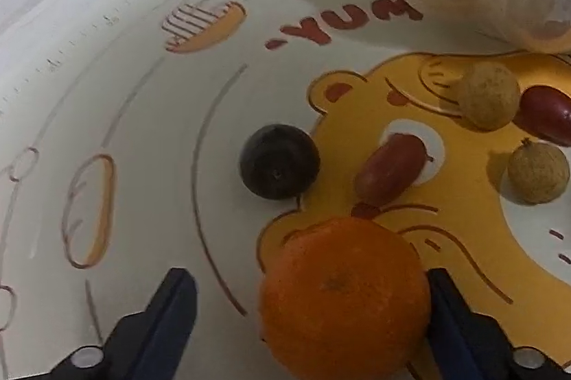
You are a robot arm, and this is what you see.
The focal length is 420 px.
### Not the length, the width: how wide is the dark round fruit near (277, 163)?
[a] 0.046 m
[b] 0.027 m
b

